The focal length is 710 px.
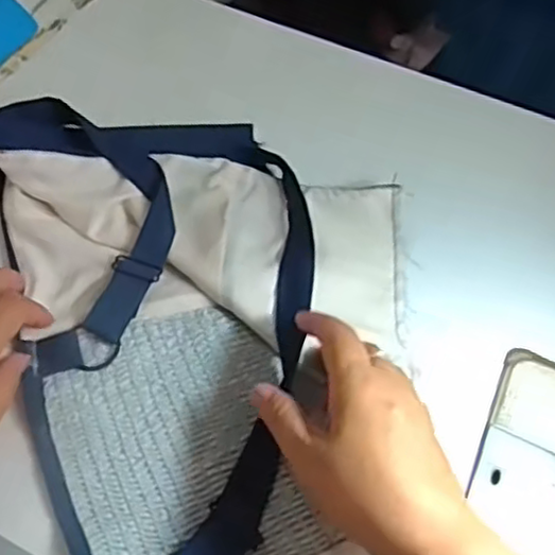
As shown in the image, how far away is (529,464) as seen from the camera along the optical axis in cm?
44.1

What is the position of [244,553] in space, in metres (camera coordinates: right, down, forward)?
(-0.018, 0.145, 0.370)

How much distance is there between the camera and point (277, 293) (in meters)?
0.460

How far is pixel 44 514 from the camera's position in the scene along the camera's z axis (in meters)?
0.363

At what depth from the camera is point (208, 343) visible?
447mm

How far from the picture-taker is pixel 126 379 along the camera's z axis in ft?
1.376

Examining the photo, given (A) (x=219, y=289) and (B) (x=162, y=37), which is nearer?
(A) (x=219, y=289)

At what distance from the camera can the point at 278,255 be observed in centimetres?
48.4

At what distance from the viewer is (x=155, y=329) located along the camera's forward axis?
444 millimetres

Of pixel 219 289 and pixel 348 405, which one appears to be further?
pixel 219 289

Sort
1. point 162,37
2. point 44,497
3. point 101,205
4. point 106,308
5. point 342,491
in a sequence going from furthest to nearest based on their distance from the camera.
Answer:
point 162,37 → point 101,205 → point 106,308 → point 44,497 → point 342,491

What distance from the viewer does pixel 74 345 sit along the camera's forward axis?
0.423 meters

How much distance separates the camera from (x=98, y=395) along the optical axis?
1.341ft

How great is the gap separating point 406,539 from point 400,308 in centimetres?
20.4

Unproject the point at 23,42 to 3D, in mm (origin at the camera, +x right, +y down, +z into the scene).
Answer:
(-217, -201, 587)

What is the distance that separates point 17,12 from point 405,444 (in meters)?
0.503

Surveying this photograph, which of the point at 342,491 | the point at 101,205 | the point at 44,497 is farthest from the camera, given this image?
the point at 101,205

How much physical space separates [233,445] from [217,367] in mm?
52

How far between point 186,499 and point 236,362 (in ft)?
0.306

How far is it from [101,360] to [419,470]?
0.196m

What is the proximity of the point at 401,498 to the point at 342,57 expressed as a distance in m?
0.483

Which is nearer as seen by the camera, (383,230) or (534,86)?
(383,230)

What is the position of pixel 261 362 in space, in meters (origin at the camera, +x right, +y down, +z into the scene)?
(-0.011, 0.053, 0.445)
